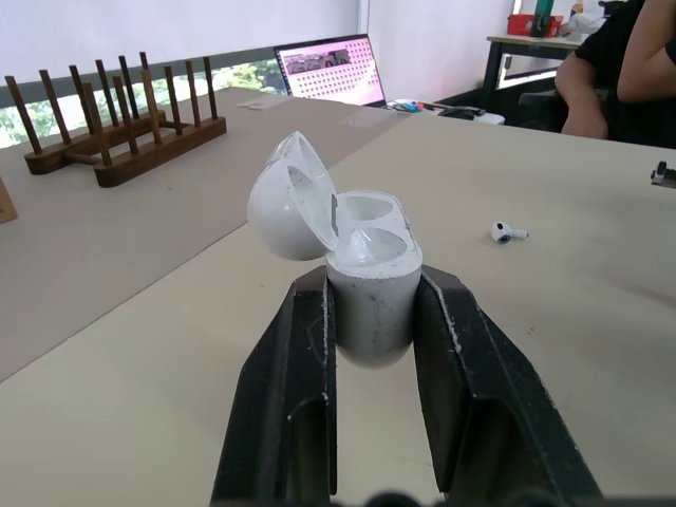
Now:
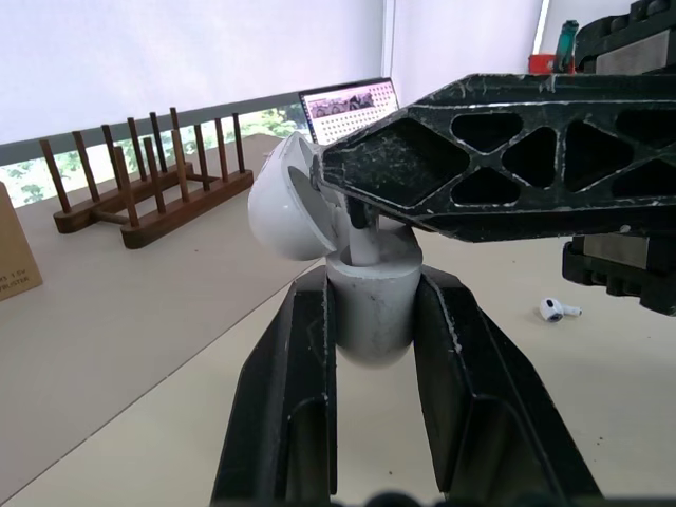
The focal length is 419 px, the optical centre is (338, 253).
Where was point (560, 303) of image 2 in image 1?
[509, 226]
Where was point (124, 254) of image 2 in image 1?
[97, 192]
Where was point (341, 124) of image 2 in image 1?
[318, 81]
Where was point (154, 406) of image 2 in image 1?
[130, 312]
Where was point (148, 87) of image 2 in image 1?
[117, 36]
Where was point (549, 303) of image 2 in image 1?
[499, 226]
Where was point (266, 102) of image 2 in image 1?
[240, 57]
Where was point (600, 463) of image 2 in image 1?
[528, 347]
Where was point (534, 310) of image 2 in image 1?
[486, 233]
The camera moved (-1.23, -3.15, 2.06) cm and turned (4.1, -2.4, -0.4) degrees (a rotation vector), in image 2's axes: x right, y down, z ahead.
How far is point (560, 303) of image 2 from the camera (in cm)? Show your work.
In image 1: (509, 226)
Lens distortion: small
Corrected for the turn = (509, 226) rotated by (-4.1, 2.4, 0.4) degrees = (530, 257)
Shift in y = 257 - 303 = -46 px
Pixels from centre = 257 - 253 = 4 px
Depth = (focal length × move down - pixels from centre × move ahead) / shift = (419 × (-3.15) - 4 × 2.06) / (-46) = (-1319.85 - 8.24) / (-46) = -1328.09 / (-46) = 28.9 cm
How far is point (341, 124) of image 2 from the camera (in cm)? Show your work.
In image 1: (318, 81)
Lens distortion: small
Corrected for the turn = (318, 81) rotated by (-4.1, 2.4, 0.4) degrees = (337, 115)
Shift in y = 115 - 124 = -9 px, too small to triangulate
Estimated depth ≈ 101.5 cm
